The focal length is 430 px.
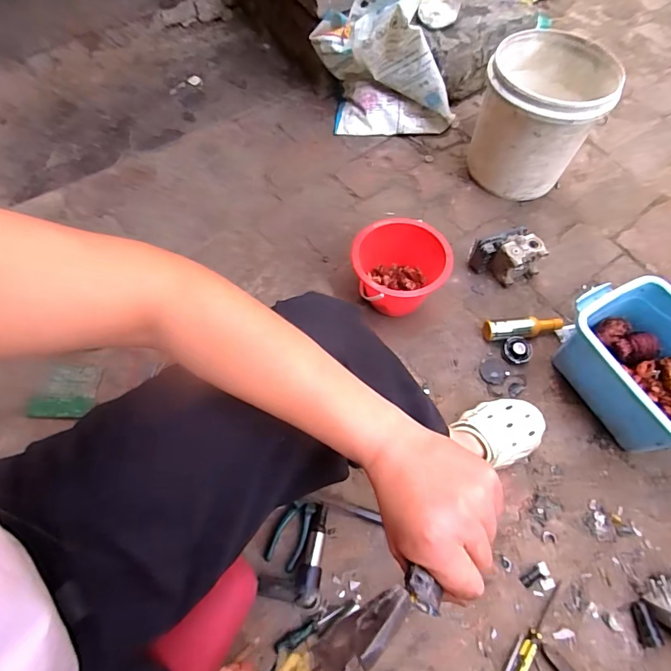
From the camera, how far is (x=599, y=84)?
872 mm

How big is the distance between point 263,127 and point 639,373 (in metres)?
1.05

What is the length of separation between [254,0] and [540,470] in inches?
56.91

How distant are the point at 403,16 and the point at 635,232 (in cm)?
68.0

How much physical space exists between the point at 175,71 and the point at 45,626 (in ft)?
4.64

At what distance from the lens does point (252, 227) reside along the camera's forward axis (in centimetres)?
103.1

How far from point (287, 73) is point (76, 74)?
60.2 cm

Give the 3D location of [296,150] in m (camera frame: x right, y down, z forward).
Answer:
(-0.101, -0.483, 1.136)

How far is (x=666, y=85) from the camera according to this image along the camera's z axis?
1163 mm

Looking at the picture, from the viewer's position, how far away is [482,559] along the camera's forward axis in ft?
0.91

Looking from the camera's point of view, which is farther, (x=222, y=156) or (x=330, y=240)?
(x=222, y=156)

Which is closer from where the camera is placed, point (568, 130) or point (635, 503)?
point (635, 503)

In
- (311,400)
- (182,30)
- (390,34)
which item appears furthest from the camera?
(182,30)

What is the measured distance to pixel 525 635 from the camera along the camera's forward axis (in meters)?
0.64

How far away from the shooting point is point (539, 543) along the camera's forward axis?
27.46 inches

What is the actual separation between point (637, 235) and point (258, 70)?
106.6 cm

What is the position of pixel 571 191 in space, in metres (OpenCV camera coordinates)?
(0.557, -0.341, 1.027)

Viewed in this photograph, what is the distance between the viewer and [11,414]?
2.669 feet

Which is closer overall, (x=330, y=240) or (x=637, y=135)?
(x=330, y=240)

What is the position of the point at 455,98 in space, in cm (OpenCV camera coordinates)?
(32.1, -63.5, 116.5)

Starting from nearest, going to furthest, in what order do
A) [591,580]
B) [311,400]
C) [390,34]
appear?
1. [311,400]
2. [591,580]
3. [390,34]

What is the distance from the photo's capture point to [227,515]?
0.40m

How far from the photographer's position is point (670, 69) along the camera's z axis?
3.946 ft
